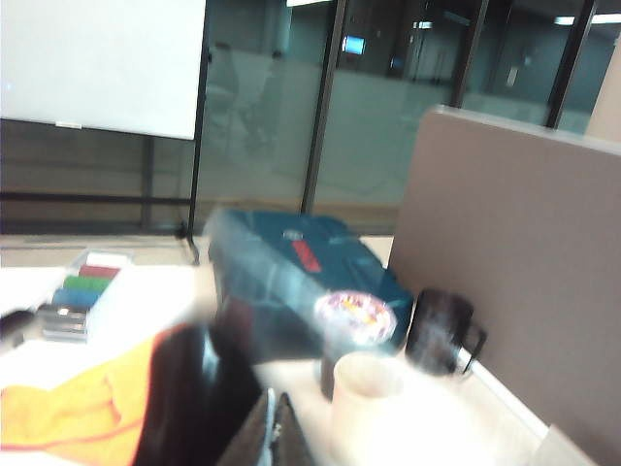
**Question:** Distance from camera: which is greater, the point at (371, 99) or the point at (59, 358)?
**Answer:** point at (371, 99)

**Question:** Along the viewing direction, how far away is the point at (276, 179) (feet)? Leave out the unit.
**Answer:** 9.7

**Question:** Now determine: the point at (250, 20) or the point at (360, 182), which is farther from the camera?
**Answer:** point at (360, 182)

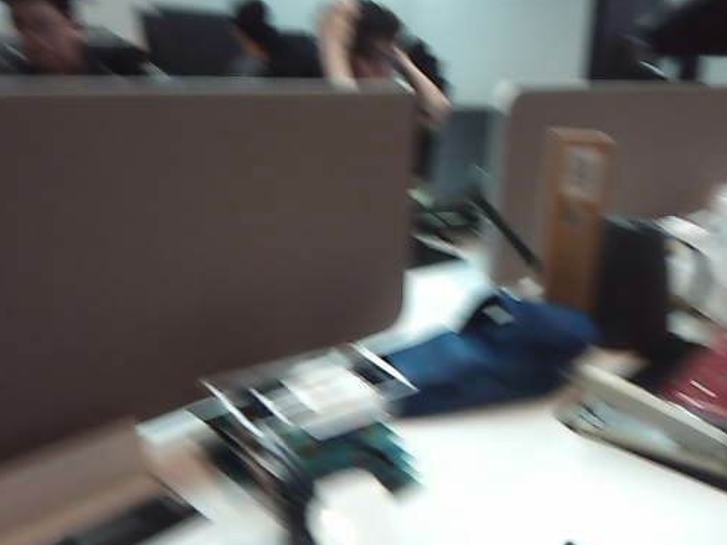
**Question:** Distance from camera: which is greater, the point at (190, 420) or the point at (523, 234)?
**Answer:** point at (523, 234)

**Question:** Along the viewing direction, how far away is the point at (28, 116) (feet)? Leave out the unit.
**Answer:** 1.7

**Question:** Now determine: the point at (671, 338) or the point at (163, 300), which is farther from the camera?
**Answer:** point at (671, 338)

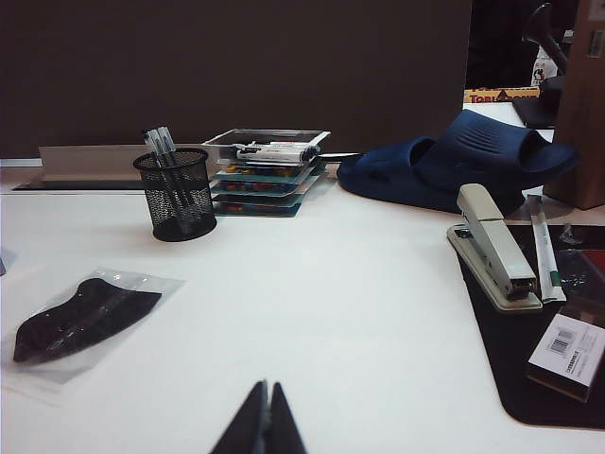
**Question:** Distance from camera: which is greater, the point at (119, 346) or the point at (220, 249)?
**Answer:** point at (220, 249)

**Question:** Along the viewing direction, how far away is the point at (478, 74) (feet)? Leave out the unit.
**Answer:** 7.6

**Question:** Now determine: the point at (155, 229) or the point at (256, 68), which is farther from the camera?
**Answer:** point at (256, 68)

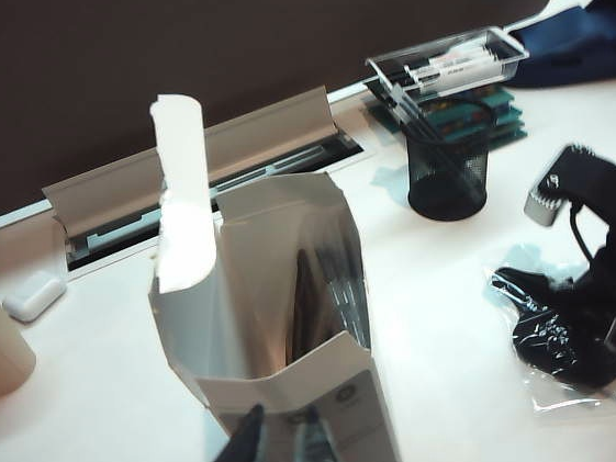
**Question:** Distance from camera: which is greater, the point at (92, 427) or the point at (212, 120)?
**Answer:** point at (212, 120)

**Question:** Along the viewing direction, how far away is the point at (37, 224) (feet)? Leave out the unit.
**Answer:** 2.1

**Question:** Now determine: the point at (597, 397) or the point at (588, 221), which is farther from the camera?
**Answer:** point at (588, 221)

